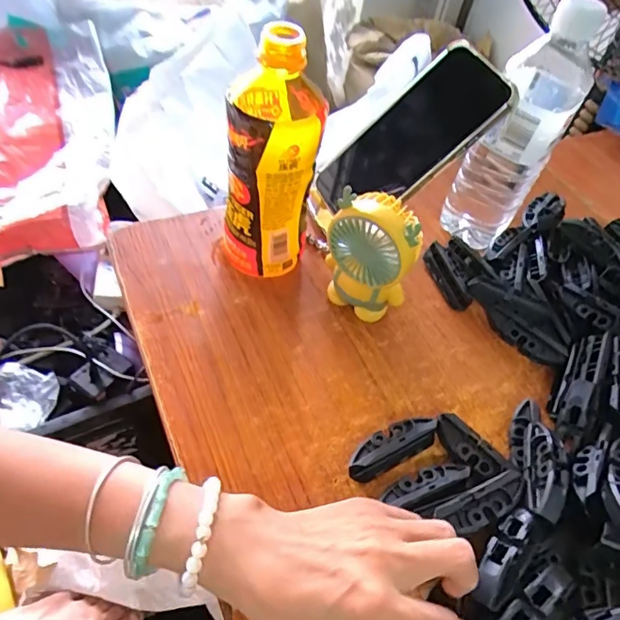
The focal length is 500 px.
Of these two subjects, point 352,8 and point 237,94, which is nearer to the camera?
point 237,94

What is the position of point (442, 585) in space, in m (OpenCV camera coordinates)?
(0.073, 0.151, 0.276)

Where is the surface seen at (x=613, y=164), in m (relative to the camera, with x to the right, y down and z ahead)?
(0.387, -0.186, 0.642)

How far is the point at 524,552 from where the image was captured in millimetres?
293

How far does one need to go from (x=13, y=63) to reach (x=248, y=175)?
78.0 centimetres

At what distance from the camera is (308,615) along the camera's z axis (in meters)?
0.243

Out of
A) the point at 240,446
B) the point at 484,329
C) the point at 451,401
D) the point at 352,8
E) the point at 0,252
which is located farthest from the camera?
the point at 352,8

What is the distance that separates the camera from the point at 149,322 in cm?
39.8

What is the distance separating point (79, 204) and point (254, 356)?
0.465 metres

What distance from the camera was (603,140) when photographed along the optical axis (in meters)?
0.673

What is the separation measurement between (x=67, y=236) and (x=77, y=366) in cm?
18.7

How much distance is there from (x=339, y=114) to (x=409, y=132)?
0.832 feet

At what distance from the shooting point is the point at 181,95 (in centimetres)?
77.3

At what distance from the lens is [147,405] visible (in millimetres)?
666

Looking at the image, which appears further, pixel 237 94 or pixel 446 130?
pixel 446 130

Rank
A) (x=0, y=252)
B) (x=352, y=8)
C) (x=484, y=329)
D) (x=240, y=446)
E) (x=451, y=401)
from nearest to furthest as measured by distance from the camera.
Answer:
(x=240, y=446) → (x=451, y=401) → (x=484, y=329) → (x=0, y=252) → (x=352, y=8)

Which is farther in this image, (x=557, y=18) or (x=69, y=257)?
(x=69, y=257)

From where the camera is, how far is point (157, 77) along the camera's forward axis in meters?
0.710

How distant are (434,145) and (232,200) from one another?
17.1 centimetres

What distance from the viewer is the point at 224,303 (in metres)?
0.416

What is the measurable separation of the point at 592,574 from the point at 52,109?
36.46 inches

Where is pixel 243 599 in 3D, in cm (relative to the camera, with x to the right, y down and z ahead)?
(-3.4, 14.5, 25.3)

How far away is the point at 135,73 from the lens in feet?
2.913
